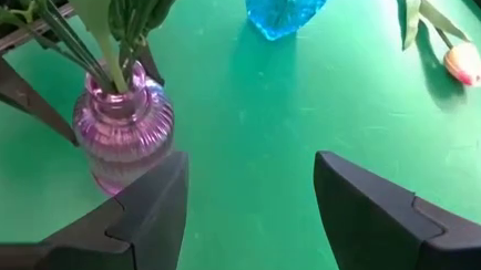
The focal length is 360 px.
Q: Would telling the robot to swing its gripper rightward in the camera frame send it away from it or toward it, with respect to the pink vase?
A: away from it
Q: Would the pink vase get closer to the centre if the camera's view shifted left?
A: yes
